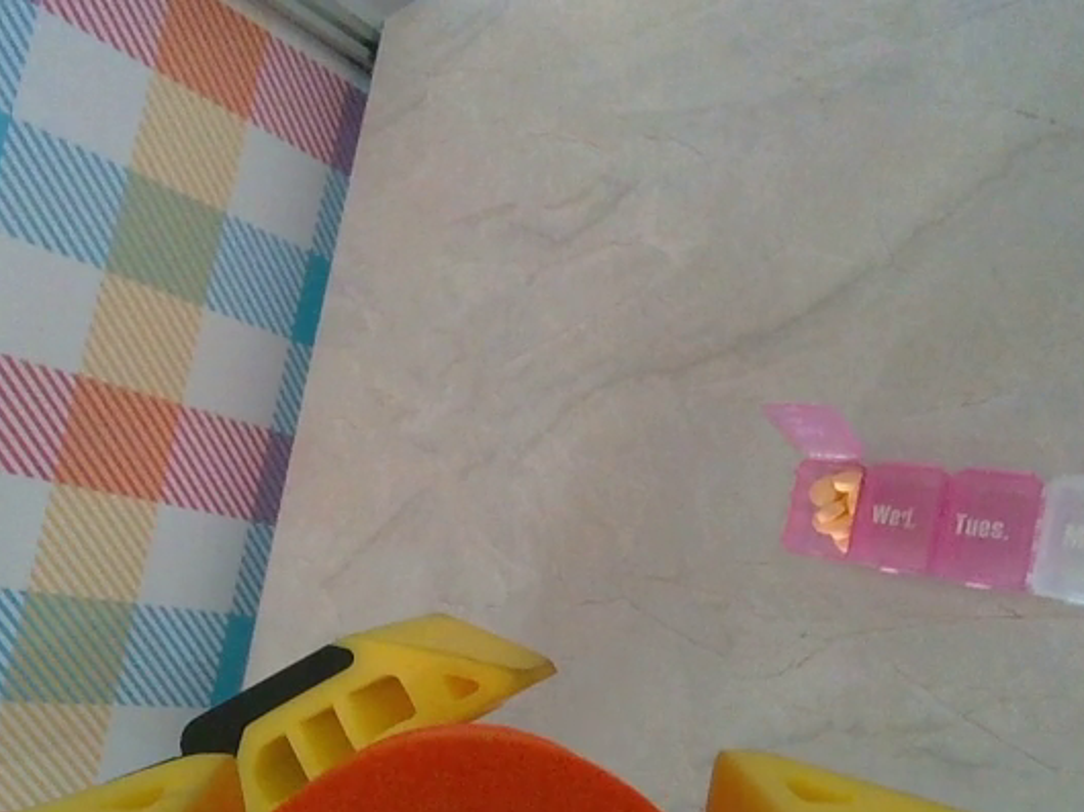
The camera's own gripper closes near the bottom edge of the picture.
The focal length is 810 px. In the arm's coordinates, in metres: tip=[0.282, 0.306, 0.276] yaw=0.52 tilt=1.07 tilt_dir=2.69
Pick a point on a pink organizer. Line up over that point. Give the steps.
Pink organizer: at (937, 524)
Going straight down, the gripper lands at: (471, 796)
Gap right in the image ≈ -0.009 m, ignoring height (the point only appears right of the landing spot because of the viewpoint)
Gap up in the image ≈ 0.087 m
Image right, in the arm's axes = (cos(yaw), sin(yaw)) = (cos(0.52), sin(0.52)) = (0.868, 0.497)
Image up, in the arm's axes = (-sin(yaw), cos(yaw)) = (-0.497, 0.868)
Move = gap right × image right + gap up × image up = -0.009 × (0.868, 0.497) + 0.087 × (-0.497, 0.868) = (-0.051, 0.071) m
Goal = tip + move = (0.282, 0.306) + (-0.051, 0.071) = (0.231, 0.377) m
Distance to move = √((-0.051)² + 0.071²) = 0.087 m
Already lined up (within 0.02 m)? 0.087 ≥ 0.02, so no
